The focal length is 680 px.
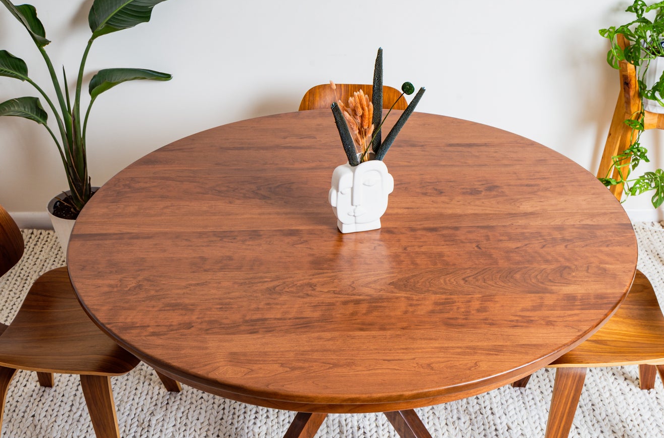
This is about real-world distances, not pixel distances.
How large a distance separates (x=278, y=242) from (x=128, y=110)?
150cm

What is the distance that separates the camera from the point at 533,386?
2165 millimetres

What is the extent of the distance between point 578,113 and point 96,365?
2123mm

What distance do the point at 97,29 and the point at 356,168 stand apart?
4.39 ft

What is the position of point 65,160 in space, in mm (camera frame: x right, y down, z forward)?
(-985, -213, 2545)

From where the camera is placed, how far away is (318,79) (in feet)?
8.97

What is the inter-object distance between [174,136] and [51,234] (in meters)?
0.74

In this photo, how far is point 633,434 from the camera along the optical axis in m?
1.99

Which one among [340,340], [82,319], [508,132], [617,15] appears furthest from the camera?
[617,15]

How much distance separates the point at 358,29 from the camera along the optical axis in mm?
2633

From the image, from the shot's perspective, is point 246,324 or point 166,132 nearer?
point 246,324

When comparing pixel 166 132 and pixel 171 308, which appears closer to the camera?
pixel 171 308

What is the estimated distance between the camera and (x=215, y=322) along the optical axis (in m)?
1.32

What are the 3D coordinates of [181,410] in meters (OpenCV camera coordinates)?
(-0.47, 0.60, 2.12)

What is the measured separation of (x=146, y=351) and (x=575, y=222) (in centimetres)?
103

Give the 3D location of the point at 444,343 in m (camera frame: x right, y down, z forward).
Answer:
(0.21, 0.23, 1.24)

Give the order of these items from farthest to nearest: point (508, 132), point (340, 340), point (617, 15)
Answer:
point (617, 15)
point (508, 132)
point (340, 340)

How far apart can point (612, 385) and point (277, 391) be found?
57.3 inches

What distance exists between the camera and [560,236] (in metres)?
1.56

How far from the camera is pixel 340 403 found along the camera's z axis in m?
1.16

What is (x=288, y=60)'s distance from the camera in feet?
8.84

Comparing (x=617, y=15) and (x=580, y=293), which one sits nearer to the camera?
(x=580, y=293)

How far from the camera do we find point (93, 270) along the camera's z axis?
1.47 meters
